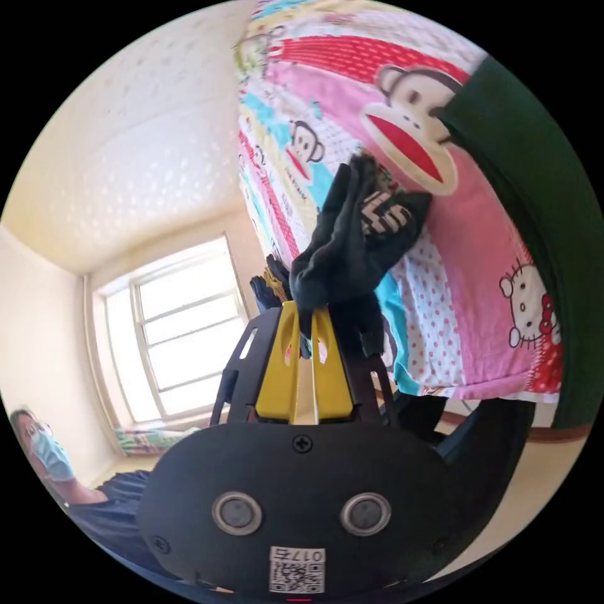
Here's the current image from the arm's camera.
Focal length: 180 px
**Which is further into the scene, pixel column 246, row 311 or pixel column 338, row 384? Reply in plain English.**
Of pixel column 246, row 311 and pixel column 338, row 384, the one with the larger depth is pixel column 246, row 311.

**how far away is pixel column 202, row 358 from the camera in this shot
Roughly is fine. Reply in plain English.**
The range from the camera to pixel column 202, row 358 is 155 cm.

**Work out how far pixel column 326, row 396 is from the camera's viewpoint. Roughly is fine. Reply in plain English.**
From the lens, pixel column 326, row 396 is about 6 cm away.

